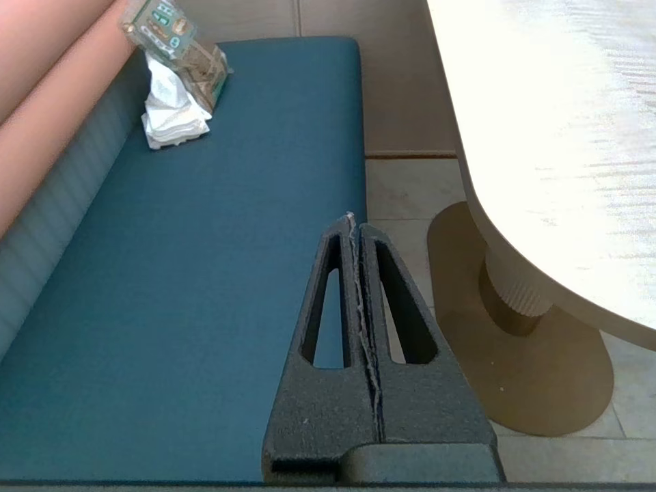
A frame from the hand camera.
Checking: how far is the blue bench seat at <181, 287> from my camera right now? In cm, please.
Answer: The distance between the lens and the blue bench seat at <181, 287> is 70.7cm.
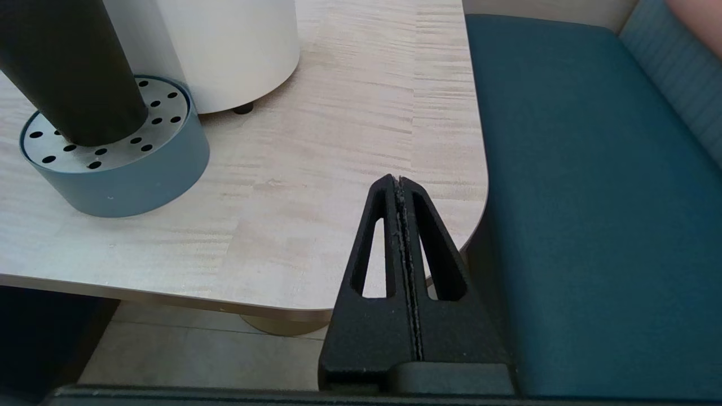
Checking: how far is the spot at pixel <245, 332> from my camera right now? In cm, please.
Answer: The distance between the lens and the spot at pixel <245, 332> is 98.6cm.
